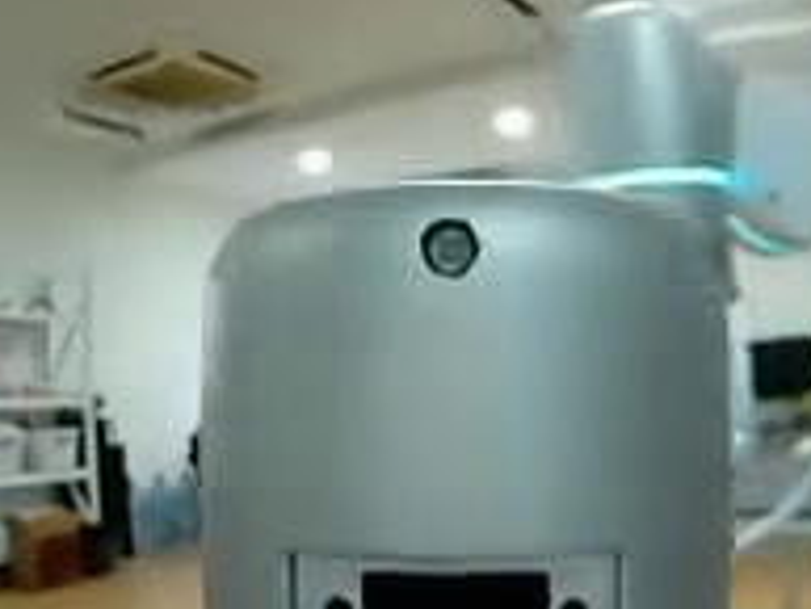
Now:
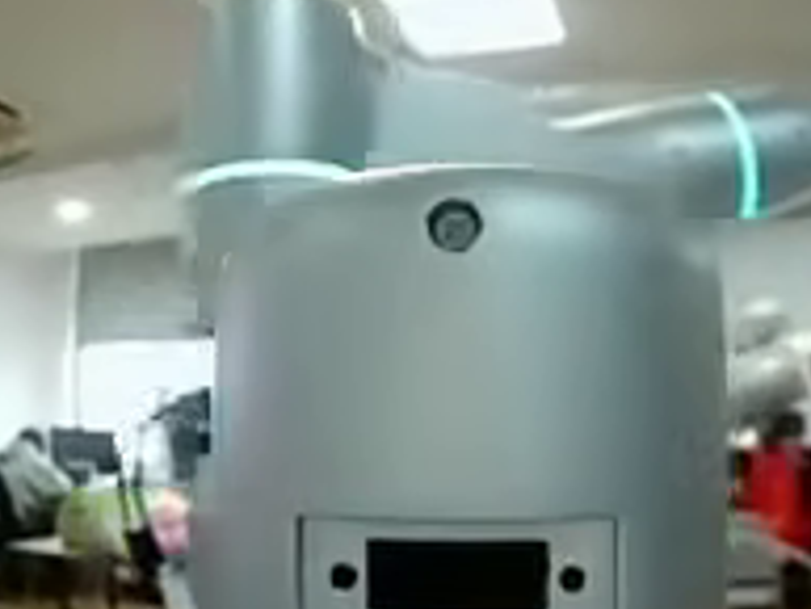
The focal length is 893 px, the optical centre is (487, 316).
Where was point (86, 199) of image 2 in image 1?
[327, 150]
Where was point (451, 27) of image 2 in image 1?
out of view
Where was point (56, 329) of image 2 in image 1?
hidden
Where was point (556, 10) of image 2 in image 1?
out of view
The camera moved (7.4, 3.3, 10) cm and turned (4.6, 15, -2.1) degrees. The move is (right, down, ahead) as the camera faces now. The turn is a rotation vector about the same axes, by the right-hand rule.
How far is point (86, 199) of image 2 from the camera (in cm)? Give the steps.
Match in image 1: (327, 150)
Lens distortion: too large to triangulate
Depth by eye: about 482.4 cm
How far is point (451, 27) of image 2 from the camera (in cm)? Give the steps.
Match in image 1: out of view, so can't triangulate
Depth by eye: about 341.9 cm
